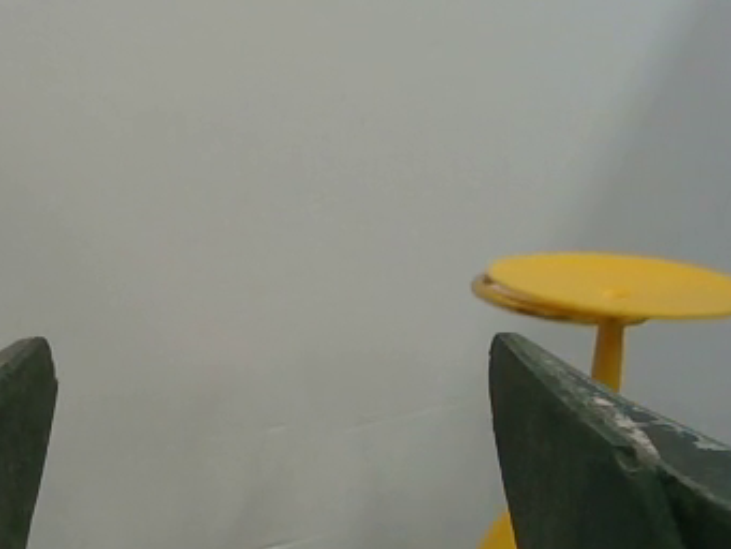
closest to cam between the spot at (18, 58) and the spot at (571, 384)?
[A] the spot at (571, 384)
[B] the spot at (18, 58)
A
Tell me which of the spot at (669, 288) and the spot at (99, 269) sits nearer to the lens.
[A] the spot at (99, 269)
[B] the spot at (669, 288)
B
How far is the spot at (406, 425) located from the spot at (669, 288)?
[A] 24.6cm
[B] 40.7cm
A
